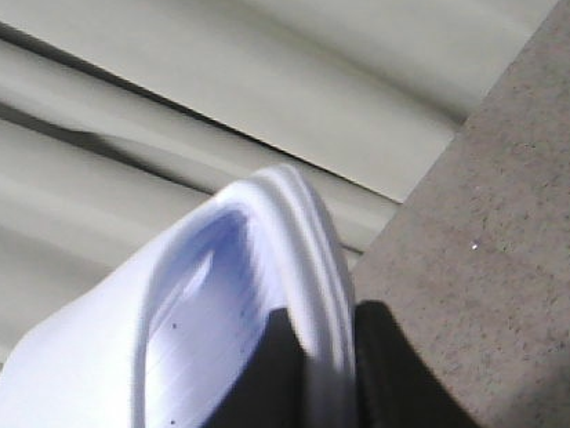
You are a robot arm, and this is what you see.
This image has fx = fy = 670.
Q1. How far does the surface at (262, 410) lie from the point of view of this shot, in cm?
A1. 8.2 centimetres

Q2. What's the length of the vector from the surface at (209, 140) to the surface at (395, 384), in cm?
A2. 54.0 centimetres

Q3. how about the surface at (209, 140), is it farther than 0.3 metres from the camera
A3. yep

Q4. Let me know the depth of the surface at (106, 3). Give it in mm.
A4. 554 millimetres

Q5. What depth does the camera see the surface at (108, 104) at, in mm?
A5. 593 millimetres

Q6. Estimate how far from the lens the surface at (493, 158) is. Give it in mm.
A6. 502 millimetres

